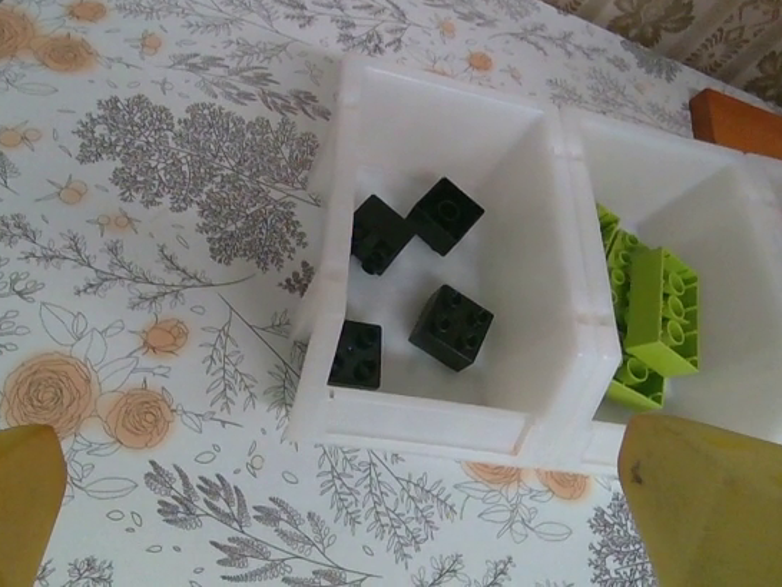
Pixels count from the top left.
- Distance (the small black lego @ 355,368, the dark block @ 450,330): 2.2in.
- the dark block @ 450,330 width (real): 1.4in.
